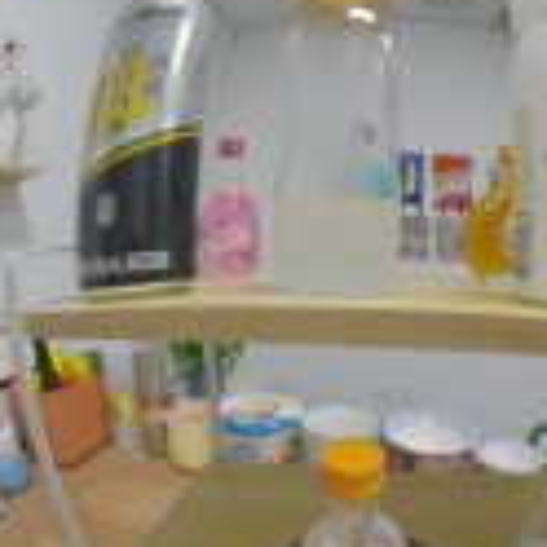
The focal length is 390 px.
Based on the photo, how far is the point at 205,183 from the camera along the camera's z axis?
1.960 meters

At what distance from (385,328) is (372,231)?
0.038 metres

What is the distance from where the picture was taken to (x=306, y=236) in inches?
4.93

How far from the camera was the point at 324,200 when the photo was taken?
12.3cm

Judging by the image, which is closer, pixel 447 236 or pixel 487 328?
pixel 487 328

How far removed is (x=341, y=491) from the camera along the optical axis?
86 mm

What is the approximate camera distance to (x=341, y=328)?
10.2 centimetres

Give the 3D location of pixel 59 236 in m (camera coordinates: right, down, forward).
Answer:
(-0.653, -0.149, 1.038)

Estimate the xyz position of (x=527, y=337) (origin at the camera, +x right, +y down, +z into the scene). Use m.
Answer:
(0.068, 0.015, 0.087)

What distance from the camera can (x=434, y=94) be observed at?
177.2 cm

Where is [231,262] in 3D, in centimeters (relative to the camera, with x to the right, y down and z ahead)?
(-2.7, -0.8, 24.7)

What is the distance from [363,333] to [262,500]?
0.744ft

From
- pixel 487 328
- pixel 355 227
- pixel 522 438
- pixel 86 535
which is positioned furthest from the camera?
pixel 522 438

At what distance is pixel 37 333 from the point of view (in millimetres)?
137

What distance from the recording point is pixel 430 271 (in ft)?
5.933

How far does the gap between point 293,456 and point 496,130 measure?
75.37 inches

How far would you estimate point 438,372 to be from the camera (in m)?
1.810

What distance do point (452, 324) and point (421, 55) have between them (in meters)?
2.229

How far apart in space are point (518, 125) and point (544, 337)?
0.282 feet

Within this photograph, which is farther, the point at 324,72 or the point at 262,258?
the point at 262,258

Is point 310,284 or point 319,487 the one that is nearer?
point 310,284

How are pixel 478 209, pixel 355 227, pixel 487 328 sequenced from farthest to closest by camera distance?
pixel 478 209, pixel 355 227, pixel 487 328

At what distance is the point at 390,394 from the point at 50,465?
1965 mm
